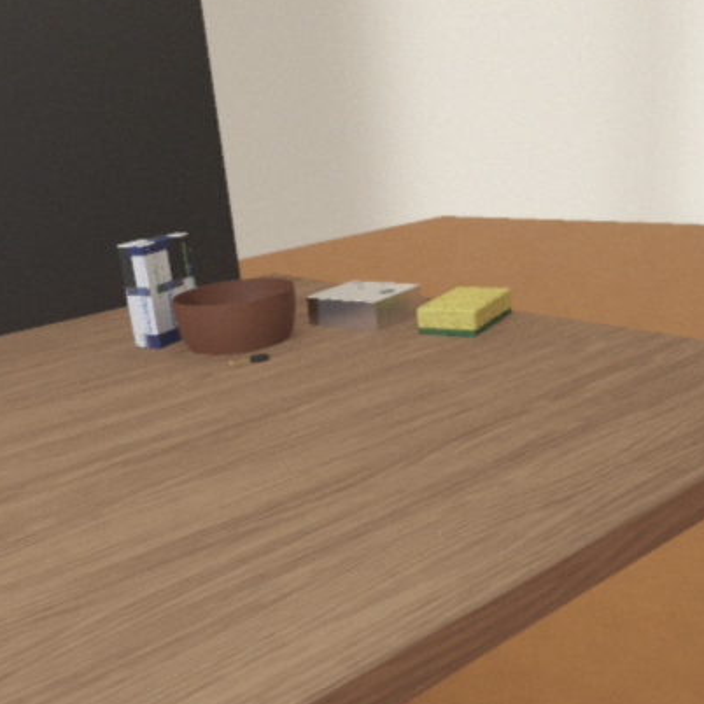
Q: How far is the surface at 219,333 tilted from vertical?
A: 10°
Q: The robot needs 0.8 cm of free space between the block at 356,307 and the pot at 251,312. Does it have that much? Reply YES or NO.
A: YES
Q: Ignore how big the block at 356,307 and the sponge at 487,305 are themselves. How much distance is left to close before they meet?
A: 3.5 cm
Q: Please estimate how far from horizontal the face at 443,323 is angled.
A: 89°
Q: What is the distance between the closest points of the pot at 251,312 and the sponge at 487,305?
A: 12.6 cm
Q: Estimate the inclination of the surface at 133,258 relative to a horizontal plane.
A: 89°
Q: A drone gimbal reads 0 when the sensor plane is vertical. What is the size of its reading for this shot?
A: 16°
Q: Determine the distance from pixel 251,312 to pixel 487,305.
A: 22.5 cm
